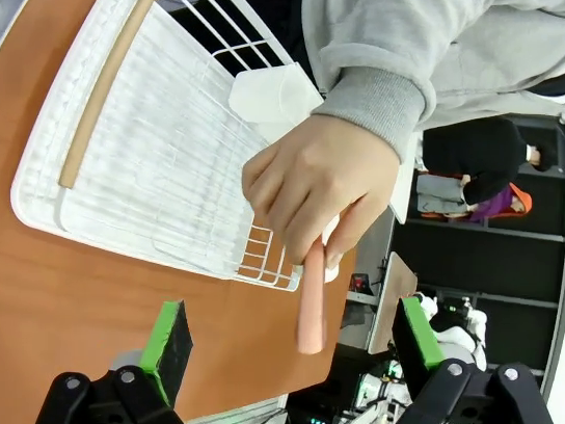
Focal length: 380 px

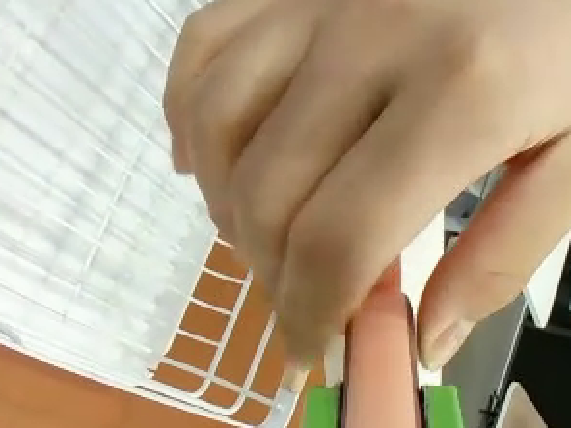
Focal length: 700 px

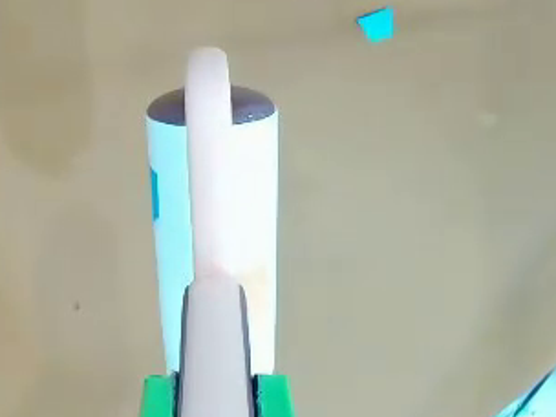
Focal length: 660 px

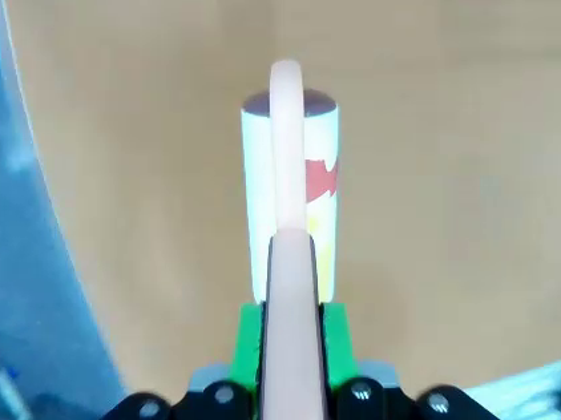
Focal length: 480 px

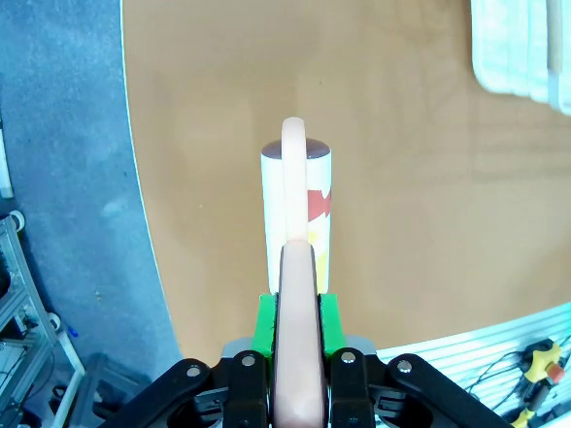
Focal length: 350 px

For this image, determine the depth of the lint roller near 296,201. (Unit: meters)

0.159 m.

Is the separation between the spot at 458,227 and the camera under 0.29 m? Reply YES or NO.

NO.

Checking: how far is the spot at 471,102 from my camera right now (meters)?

0.340 m.

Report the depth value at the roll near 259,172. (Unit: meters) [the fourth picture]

0.182 m.

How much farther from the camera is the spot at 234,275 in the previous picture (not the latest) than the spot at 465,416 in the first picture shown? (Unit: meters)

0.359 m.

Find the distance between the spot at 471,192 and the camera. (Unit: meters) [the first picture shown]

2.341 m.

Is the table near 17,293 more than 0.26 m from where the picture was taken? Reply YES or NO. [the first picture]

YES.

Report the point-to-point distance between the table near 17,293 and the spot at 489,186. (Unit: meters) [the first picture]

2.493 m.

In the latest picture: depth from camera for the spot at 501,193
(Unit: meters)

0.381 m.

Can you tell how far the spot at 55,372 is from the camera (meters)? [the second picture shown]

0.443 m.

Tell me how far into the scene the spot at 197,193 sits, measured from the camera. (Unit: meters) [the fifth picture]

0.351 m.

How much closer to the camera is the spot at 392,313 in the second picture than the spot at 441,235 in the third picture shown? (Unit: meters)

0.399 m.

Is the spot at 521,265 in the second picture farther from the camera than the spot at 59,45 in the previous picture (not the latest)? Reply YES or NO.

NO.

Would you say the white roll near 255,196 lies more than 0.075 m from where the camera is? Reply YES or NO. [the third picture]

YES.

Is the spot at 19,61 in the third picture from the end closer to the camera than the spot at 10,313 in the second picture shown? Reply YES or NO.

YES.

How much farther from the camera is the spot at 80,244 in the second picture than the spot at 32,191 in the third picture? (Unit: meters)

0.133 m.

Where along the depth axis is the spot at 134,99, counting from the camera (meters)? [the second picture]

0.464 m.

